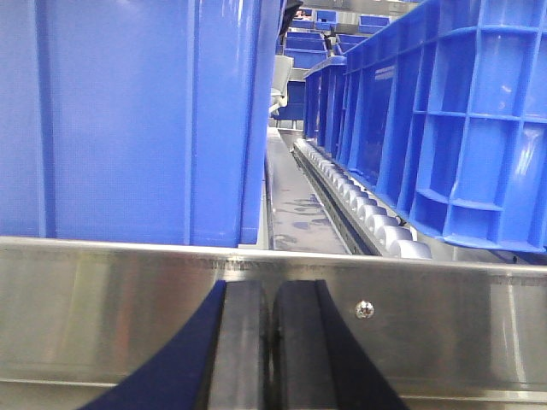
1. At which pixel can you see the roller track, and how far away, in m? (Use "n/a" if it's out of view.)
(x=359, y=201), 0.427 m
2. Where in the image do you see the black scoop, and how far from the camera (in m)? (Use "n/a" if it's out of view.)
n/a
3. What's the camera depth reading for point (x=302, y=301) (m)? Digits only.
0.097
4. Estimate how far from the lens point (x=210, y=238) is. Give it in m. Digits only.
0.225
